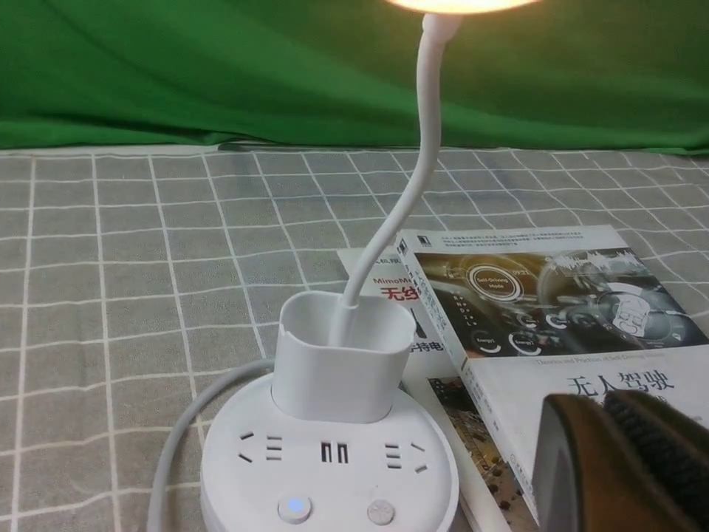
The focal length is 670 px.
Question: need distance the spot at (668, 232) to the spot at (132, 230)
Give it in m. Leave out the unit.
Answer: 0.485

Question: Estimate depth: the spot at (668, 232). Give it in m. Leave out the unit.
Answer: 0.640

Question: Where along the depth axis is the spot at (433, 467), counting from the camera, in m? Leave out the unit.
Answer: 0.347

